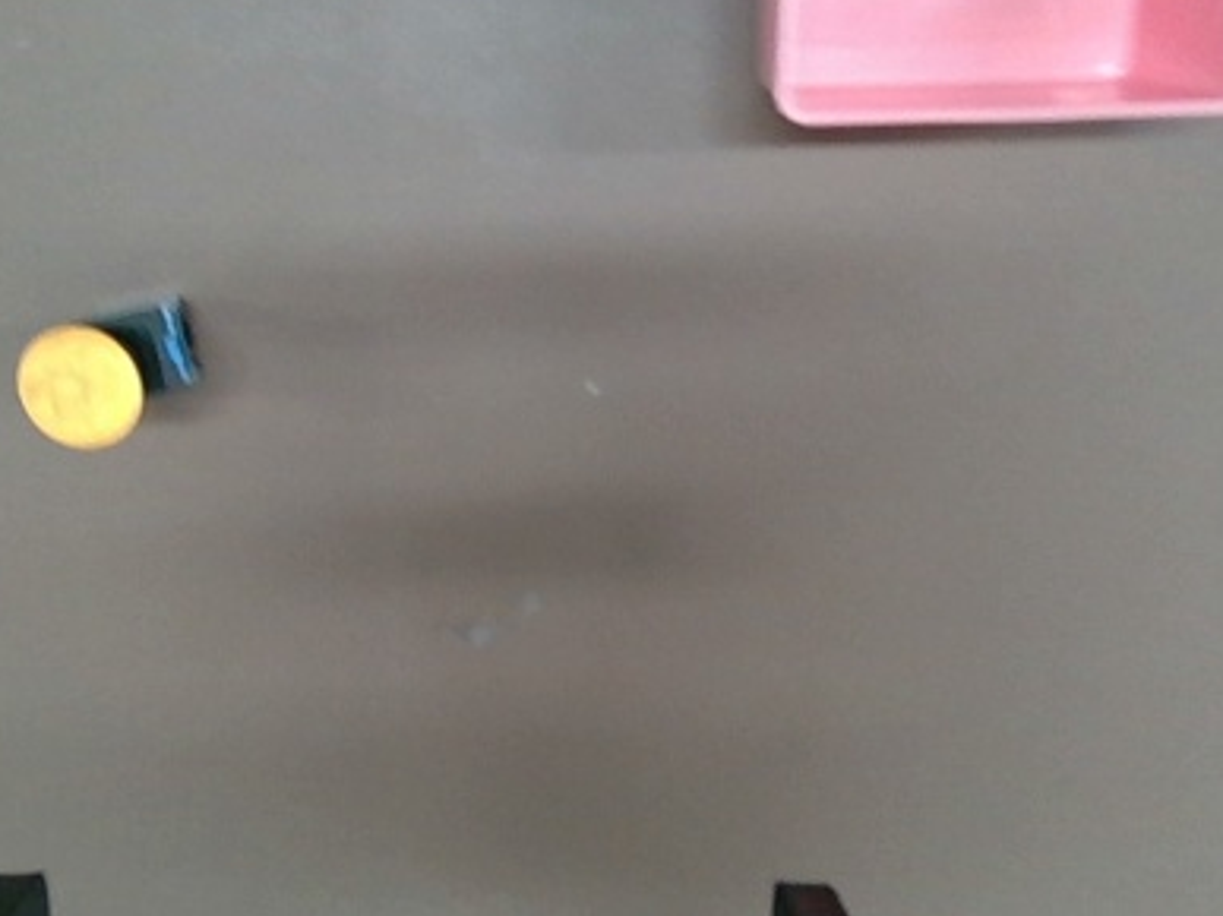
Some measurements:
Would the yellow button seen at column 77, row 377 be narrow enough to fit between fingers spread 7.6 centimeters apart?
[A] No [B] Yes
B

Does the yellow button seen at column 77, row 377 have to shift right or left so it's in the horizontal middle of the photo?
[A] left [B] right
B

